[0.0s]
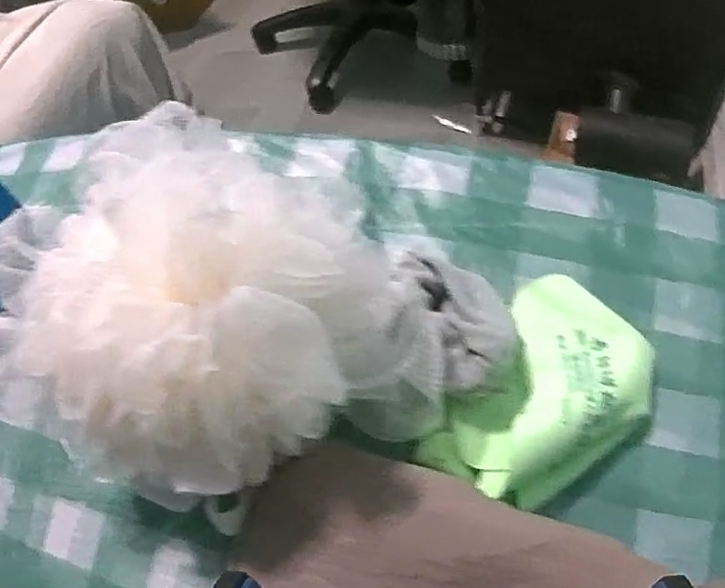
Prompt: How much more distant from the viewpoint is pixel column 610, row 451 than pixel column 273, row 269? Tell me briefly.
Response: The gap is 55 mm.

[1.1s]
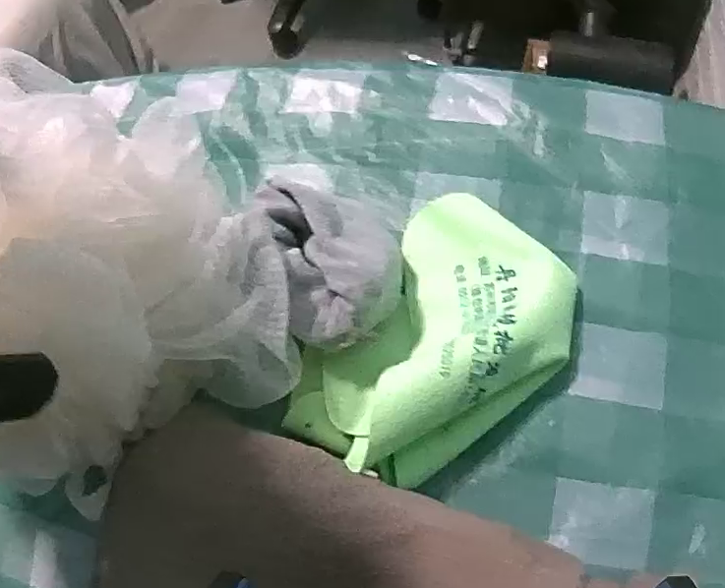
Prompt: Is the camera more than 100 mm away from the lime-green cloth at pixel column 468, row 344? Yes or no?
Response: yes

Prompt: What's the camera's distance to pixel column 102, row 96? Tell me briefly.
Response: It's roughly 331 mm from the lens.

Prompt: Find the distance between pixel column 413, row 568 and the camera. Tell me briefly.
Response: The camera is 147 mm from pixel column 413, row 568.

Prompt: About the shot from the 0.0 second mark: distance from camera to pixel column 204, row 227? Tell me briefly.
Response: It's roughly 186 mm from the lens.

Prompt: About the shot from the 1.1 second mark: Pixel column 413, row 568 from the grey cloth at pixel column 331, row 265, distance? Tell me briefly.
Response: 101 mm or so.

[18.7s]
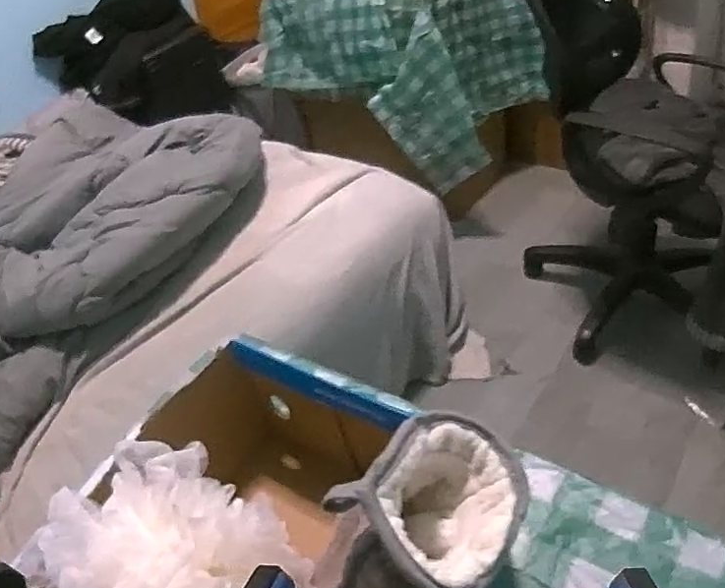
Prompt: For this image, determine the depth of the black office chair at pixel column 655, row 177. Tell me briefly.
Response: I'd estimate 1073 mm.

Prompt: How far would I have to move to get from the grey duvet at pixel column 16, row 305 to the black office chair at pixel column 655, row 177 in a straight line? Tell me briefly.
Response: 1185 mm or so.

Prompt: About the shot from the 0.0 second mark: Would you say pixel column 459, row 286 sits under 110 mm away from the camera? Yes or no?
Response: no

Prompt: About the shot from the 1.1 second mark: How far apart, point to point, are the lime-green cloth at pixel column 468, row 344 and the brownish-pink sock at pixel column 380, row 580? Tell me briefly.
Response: Roughly 79 mm in a straight line.

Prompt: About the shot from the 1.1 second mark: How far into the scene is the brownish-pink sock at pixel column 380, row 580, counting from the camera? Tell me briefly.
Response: 150 mm or so.

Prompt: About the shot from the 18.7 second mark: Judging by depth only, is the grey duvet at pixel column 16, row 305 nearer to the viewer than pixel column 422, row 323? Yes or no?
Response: yes

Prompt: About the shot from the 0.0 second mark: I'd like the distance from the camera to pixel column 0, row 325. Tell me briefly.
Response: That's 208 mm.

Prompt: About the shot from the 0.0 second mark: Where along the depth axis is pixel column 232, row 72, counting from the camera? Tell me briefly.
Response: I'd estimate 1567 mm.

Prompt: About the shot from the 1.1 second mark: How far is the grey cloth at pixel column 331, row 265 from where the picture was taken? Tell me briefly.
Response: I'd say 203 mm.

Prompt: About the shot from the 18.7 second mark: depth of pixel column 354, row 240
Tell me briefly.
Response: Depth: 1162 mm.

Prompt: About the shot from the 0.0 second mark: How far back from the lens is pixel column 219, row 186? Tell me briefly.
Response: Roughly 197 mm from the viewpoint.

